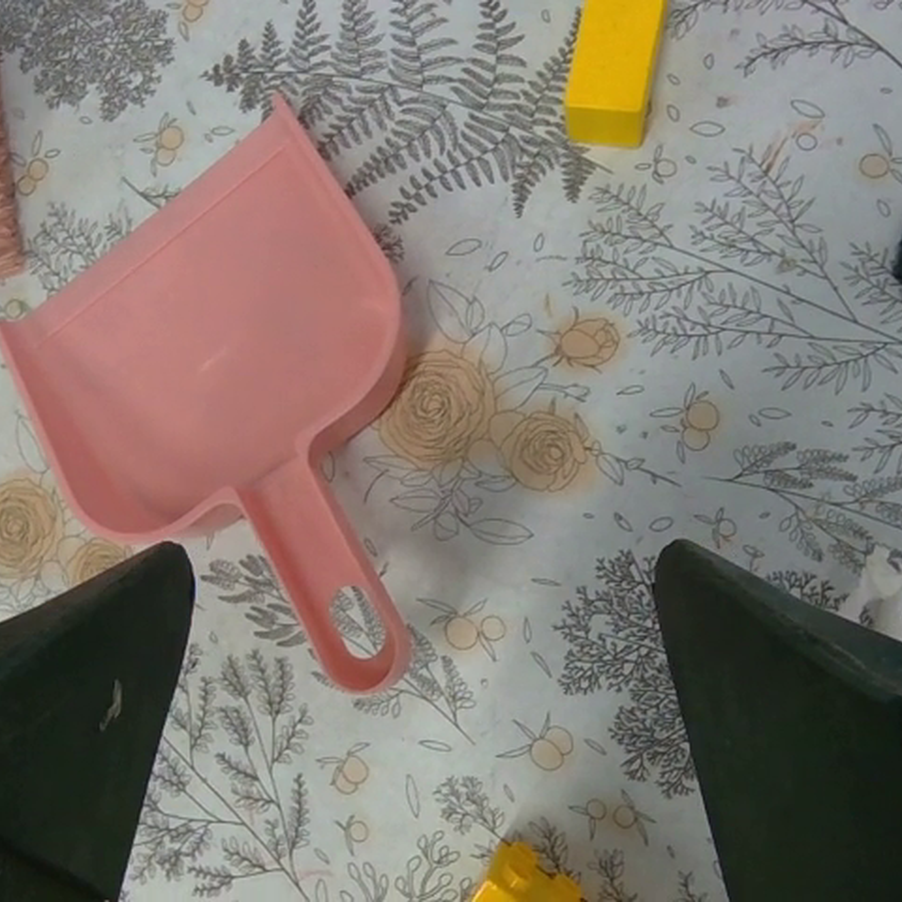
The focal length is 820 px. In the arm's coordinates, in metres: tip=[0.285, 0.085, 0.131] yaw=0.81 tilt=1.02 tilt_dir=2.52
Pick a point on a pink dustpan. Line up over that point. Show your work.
Pink dustpan: pixel (205, 361)
Spot straight below the gripper: (512, 561)
Gap right in the image ≈ -0.113 m
Gap up in the image ≈ 0.075 m
Image right, in the arm's axes = (cos(yaw), sin(yaw)) = (cos(0.81), sin(0.81)) = (0.689, 0.724)
Image up, in the arm's axes = (-sin(yaw), cos(yaw)) = (-0.724, 0.689)
Move = gap right × image right + gap up × image up = -0.113 × (0.689, 0.724) + 0.075 × (-0.724, 0.689) = (-0.132, -0.030) m
Target = tip + move = (0.285, 0.085) + (-0.132, -0.030) = (0.153, 0.055) m
Length of the move = √((-0.132)² + (-0.030)²) = 0.135 m
Lined up before moving (within 0.02 m)? 0.135 ≥ 0.02, so no
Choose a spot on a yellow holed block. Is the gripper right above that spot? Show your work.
Yellow holed block: pixel (604, 98)
Spot straight below the gripper: (512, 561)
Gap right in the image ≈ 0.036 m
Gap up in the image ≈ 0.145 m
Image right, in the arm's axes = (cos(yaw), sin(yaw)) = (cos(0.81), sin(0.81)) = (0.689, 0.724)
Image up, in the arm's axes = (-sin(yaw), cos(yaw)) = (-0.724, 0.689)
Move = gap right × image right + gap up × image up = 0.036 × (0.689, 0.724) + 0.145 × (-0.724, 0.689) = (-0.080, 0.126) m
Target = tip + move = (0.285, 0.085) + (-0.080, 0.126) = (0.205, 0.211) m
Length of the move = √((-0.080)² + 0.126²) = 0.149 m
Lined up (within 0.02 m)? 0.149 ≥ 0.02, so no
